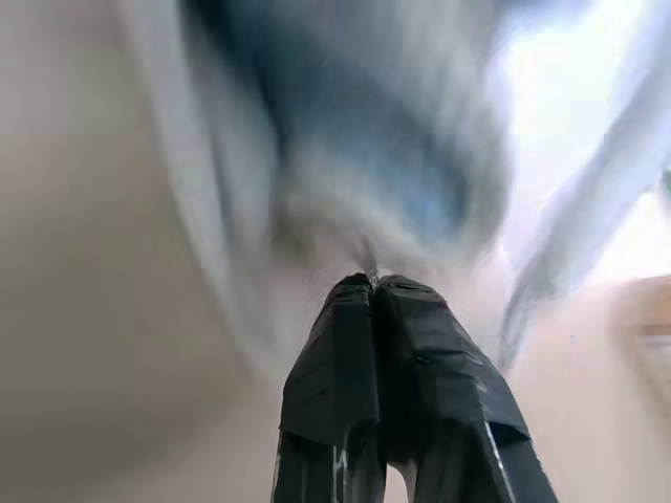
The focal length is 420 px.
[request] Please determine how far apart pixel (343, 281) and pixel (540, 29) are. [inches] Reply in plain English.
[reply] It comes to 3.3 inches.
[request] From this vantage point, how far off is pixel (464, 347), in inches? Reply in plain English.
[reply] Roughly 2.5 inches.
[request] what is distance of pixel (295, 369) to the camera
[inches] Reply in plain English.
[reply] 2.6 inches, roughly.
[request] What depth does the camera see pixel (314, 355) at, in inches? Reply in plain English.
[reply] Pixel (314, 355) sits about 2.5 inches away.
